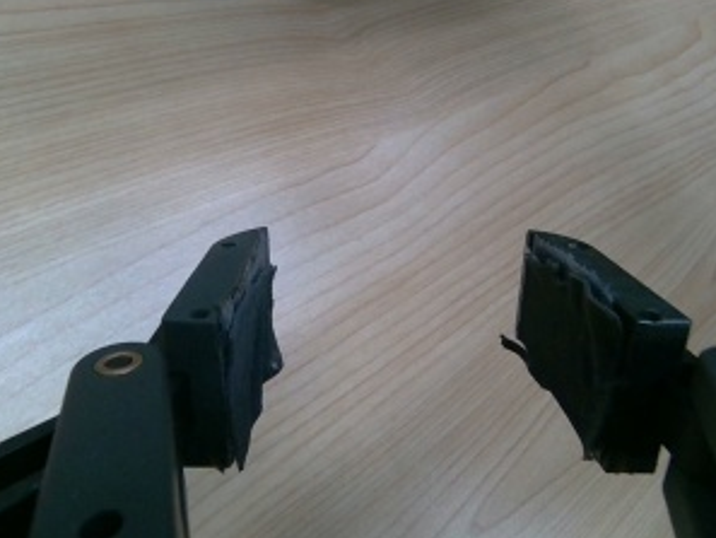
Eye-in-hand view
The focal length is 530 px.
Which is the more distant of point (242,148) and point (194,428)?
Point (242,148)

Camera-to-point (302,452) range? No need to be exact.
Around 154 mm

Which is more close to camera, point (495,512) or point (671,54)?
Point (495,512)

